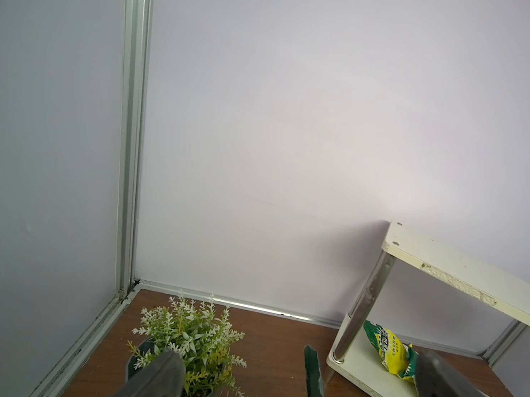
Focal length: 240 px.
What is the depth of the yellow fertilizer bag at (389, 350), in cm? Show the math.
Actual size ≈ 6.6 cm
Edge pixels: (382, 363), (397, 338)
Size in the image = sqrt((397 - 382)^2 + (363 - 338)^2) = 29 px
Distance from the camera = focal length * actual size / size in the image = 240 * 6.6 / 29 = 54.6 cm
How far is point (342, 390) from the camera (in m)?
0.538
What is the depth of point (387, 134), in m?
0.537
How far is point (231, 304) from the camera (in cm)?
65.1
